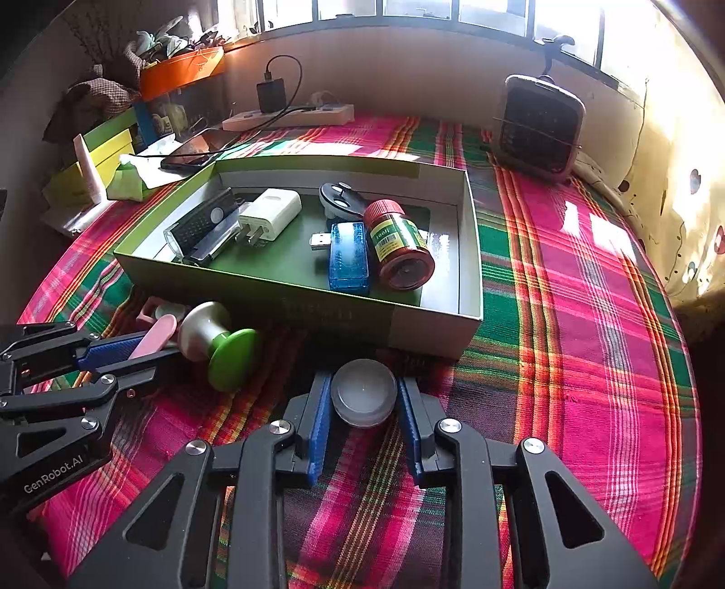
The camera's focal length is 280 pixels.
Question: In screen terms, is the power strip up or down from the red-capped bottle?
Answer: Up

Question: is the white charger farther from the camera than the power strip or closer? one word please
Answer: Closer

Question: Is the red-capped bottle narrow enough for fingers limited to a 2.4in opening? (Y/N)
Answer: Y

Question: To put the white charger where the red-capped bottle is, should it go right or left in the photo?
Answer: Right

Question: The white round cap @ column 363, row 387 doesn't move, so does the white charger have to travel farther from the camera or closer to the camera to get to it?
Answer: Closer

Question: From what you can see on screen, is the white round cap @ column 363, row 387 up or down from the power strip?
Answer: Down

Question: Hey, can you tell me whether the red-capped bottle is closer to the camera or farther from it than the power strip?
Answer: Closer

